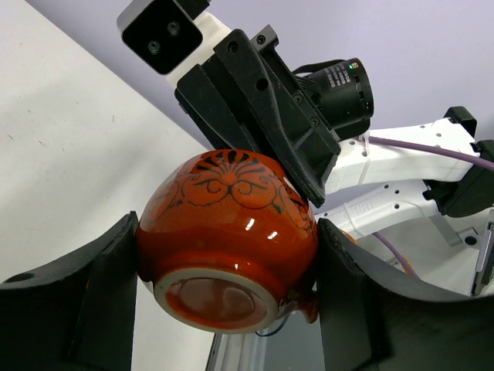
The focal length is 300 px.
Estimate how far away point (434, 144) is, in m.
0.34
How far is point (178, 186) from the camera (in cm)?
11.7
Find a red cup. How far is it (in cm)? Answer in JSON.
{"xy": [227, 235], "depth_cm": 10.2}
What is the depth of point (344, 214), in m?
0.46
